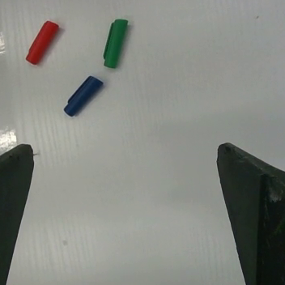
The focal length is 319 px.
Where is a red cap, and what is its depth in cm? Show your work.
Pixel: (42, 43)
Edges: (30, 62), (53, 22)
Size in pixels = √((53 − 30)² + (62 − 22)²) = 46 px
Actual size ≈ 4.1 cm
Depth = focal length × actual size ÷ size in pixels = 319 × 4.1 ÷ 46 = 28.4 cm
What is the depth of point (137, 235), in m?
0.279
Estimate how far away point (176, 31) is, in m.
0.270
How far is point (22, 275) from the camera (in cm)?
29.8
